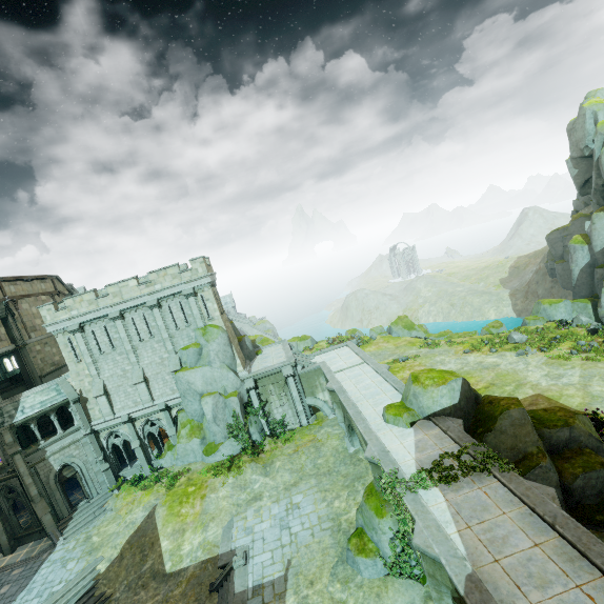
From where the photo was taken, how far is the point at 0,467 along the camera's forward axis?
24063 millimetres

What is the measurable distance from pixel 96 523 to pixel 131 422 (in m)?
7.48

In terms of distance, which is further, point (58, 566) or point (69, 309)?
point (69, 309)

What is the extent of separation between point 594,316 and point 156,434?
1725 inches

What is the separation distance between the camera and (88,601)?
19085mm

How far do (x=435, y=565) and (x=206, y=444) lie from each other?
21.2m

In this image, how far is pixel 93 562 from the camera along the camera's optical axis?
21149 millimetres

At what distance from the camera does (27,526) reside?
2580cm

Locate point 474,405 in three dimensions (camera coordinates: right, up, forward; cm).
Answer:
(915, -559, 1814)

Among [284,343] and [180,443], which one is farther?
[284,343]

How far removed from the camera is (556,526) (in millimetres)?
10148

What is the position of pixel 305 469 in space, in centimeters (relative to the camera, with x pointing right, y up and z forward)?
(22, -1228, 2429)

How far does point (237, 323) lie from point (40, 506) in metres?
50.0

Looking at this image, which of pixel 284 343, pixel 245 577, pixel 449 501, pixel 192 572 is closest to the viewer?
pixel 449 501

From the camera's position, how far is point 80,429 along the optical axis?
2770 centimetres

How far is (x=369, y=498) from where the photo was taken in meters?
16.0

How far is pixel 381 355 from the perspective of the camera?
137 ft

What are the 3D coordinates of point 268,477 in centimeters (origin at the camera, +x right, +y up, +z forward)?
(-248, -1295, 2447)

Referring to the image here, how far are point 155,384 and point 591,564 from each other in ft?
92.6

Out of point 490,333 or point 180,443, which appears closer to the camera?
point 180,443

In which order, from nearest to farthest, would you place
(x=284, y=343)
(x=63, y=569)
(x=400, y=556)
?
(x=400, y=556), (x=63, y=569), (x=284, y=343)

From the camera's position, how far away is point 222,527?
2097cm

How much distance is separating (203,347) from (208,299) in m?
4.14
